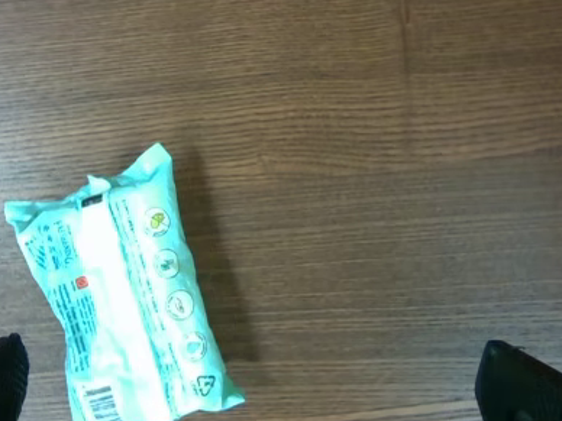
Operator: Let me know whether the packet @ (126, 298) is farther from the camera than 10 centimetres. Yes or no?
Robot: yes
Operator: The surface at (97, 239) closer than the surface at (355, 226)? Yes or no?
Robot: yes
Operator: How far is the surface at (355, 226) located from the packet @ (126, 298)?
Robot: Looks like 11.4 centimetres.
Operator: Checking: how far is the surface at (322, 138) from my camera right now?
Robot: Somewhere near 23.4 centimetres.
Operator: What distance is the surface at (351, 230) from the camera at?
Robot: Estimated at 23.6 centimetres.
